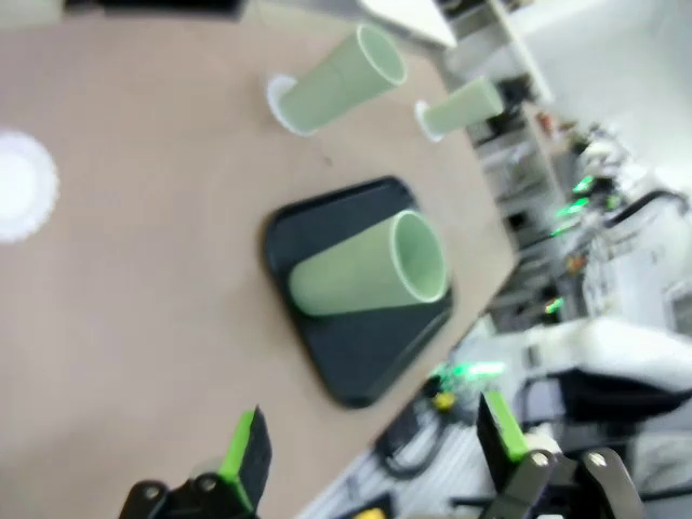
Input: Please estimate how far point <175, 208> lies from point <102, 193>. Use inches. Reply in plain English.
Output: The 3D distance between point <175, 208> and point <102, 193> comes to 3.0 inches.
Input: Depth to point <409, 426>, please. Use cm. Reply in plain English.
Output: The camera is separated from point <409, 426> by 71.5 centimetres.
